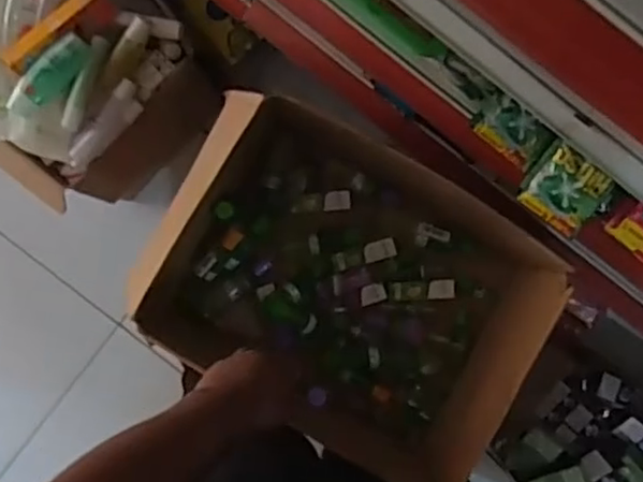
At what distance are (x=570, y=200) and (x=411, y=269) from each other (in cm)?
31.7

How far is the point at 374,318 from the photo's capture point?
944mm

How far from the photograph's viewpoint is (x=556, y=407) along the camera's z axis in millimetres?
1151

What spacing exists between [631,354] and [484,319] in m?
0.484

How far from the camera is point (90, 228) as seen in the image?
4.484 ft

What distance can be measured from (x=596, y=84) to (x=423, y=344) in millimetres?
612

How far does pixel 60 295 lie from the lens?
55.06 inches

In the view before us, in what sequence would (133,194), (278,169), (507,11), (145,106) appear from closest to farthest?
(507,11) < (278,169) < (145,106) < (133,194)

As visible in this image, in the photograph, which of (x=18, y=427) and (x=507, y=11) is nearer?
(x=507, y=11)

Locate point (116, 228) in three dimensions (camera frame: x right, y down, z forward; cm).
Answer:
(-39.6, -2.5, 136.6)

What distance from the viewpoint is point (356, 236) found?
3.170 ft

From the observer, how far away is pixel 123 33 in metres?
0.992

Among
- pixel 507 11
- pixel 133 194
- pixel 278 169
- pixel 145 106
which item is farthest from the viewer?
pixel 133 194

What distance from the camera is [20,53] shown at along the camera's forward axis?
96.5 cm

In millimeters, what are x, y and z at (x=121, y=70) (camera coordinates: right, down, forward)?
(-285, -244, 1010)

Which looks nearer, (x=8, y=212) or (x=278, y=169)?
(x=278, y=169)

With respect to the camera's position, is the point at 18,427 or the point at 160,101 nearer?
the point at 160,101

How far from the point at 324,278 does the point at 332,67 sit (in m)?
0.282

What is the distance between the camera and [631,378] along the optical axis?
4.246ft

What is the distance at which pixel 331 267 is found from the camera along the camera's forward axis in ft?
3.161

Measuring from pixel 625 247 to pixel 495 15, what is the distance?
38.4 centimetres

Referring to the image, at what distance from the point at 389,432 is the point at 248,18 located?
568mm

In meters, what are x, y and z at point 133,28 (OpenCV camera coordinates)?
(-0.261, -0.295, 0.983)
